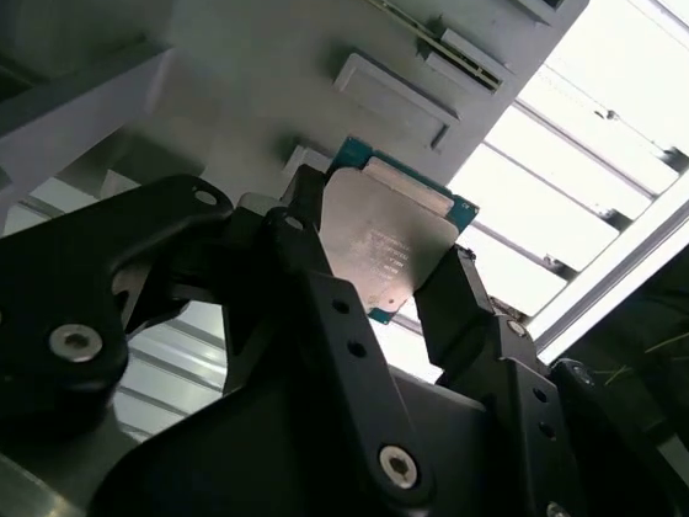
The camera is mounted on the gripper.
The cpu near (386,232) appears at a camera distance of 14.3 cm.
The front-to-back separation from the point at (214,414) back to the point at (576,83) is 15.6 cm.
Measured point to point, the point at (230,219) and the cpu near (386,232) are 5.1 cm apart.
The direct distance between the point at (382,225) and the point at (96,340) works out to 9.2 cm.
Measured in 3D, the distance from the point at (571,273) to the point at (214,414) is 26.1 cm.
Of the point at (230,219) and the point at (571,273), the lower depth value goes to the point at (230,219).
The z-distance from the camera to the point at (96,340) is 6.3 cm.
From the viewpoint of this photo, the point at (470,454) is 7.9 cm away.
